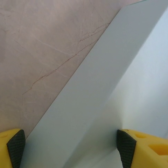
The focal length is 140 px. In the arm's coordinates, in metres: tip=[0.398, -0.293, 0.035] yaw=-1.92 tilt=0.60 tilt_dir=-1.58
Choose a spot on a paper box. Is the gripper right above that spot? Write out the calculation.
Paper box: at (110, 84)
Where the gripper would land: (71, 136)
Offset right in the image ≈ 0.017 m
Offset up in the image ≈ 0.038 m
Image right, in the arm's axes = (cos(yaw), sin(yaw)) = (cos(-1.92), sin(-1.92)) = (-0.342, -0.940)
Image up, in the arm's axes = (-sin(yaw), cos(yaw)) = (0.940, -0.342)
Move = offset right * image right + offset up * image up = 0.017 * (-0.342, -0.940) + 0.038 * (0.940, -0.342) = (0.030, -0.029) m
Target = tip + move = (0.398, -0.293) + (0.030, -0.029) = (0.428, -0.322) m
Distance to move = sqrt(0.030^2 + (-0.029)^2) = 0.042 m
Lined up (within 0.02 m)? 0.042 >= 0.02, so no
